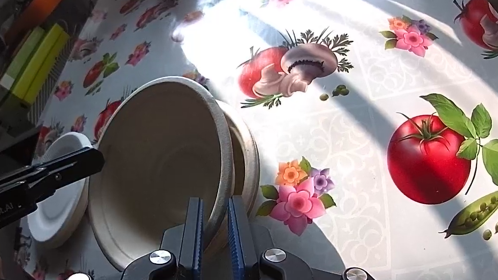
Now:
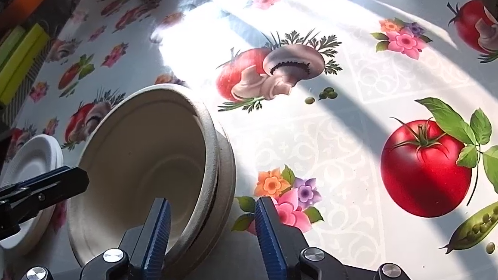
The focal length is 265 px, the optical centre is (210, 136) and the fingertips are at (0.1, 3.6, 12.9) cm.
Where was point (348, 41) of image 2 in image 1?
[358, 39]
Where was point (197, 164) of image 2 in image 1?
[210, 151]
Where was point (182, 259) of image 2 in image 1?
[210, 245]
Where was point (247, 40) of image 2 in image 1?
[264, 39]
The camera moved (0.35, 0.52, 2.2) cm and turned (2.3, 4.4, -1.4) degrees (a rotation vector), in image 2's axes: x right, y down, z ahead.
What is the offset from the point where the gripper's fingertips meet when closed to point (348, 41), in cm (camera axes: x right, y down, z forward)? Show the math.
Match in image 1: (358, 39)
Lens distortion: too large to triangulate
Estimated depth ~ 20.3 cm
Right of the camera ~ 12.3 cm
Down from the camera ~ -8.5 cm
Offset = (right, down, depth) - fingertips = (12.3, -8.5, 20.3) - (0.1, 3.6, 12.9) = (12.2, -12.1, 7.4) cm
Between the fingers? no
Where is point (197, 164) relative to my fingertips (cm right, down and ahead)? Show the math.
Match in image 1: (210, 151)
Lens distortion: small
Corrected for the turn = (210, 151) rotated by (-2.3, -4.4, 1.4) degrees = (189, 162)
Parallax in x = 189 - 197 = -8 px, too small to triangulate
Estimated depth ~ 18.3 cm
Right of the camera = (x - centre x) * depth / focal length = (197 - 210) * 18.3 / 265 = -0.9 cm
Down from the camera = (y - centre y) * depth / focal length = (164 - 136) * 18.3 / 265 = 1.9 cm
Offset = (right, down, depth) - fingertips = (-0.9, 1.9, 18.3) - (0.1, 3.6, 12.9) = (-1.0, -1.7, 5.4) cm
Between the fingers? no
